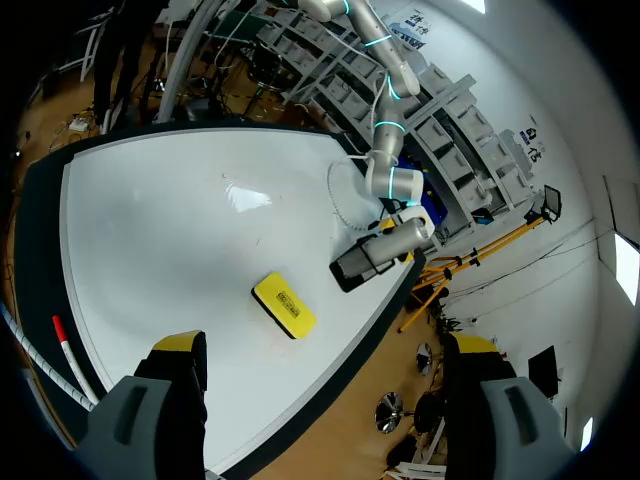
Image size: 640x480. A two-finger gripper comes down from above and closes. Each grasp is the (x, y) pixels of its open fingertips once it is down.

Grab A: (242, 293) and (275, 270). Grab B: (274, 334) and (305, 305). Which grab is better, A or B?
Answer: B

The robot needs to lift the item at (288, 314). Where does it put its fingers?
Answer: [[264, 326], [296, 291]]

